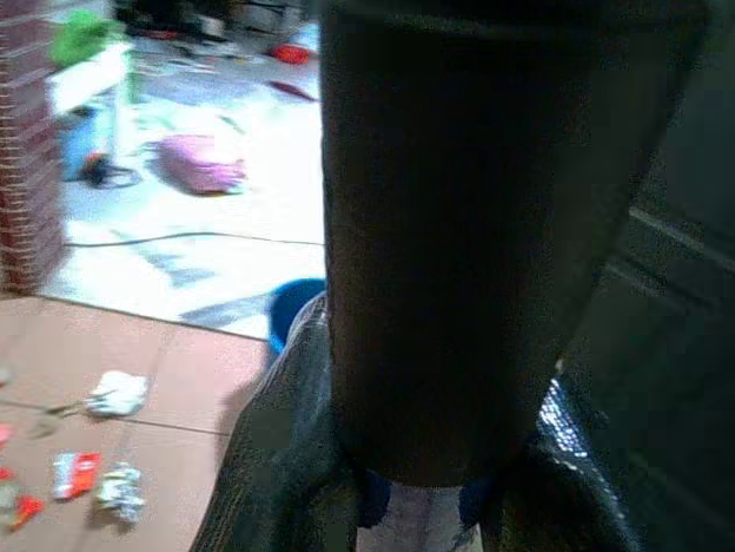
Q: Can you see whether the point at (179, 336) or the point at (103, 416) is farther from the camera?
1. the point at (103, 416) 2. the point at (179, 336)
A: 2
Q: the camera and the point at (8, 251) more than 600 mm apart?
1. Yes 2. No
A: 1
Q: Depth estimate for the point at (157, 422), please.
1. 934 mm 2. 241 mm 3. 1840 mm 4. 475 mm
A: 1
Q: depth from camera for the point at (214, 320)
1. 1176 mm 2. 2511 mm 3. 551 mm 4. 258 mm
A: 1
Q: Depth reading at the point at (40, 198)?
1. 688 mm 2. 1012 mm
A: 2
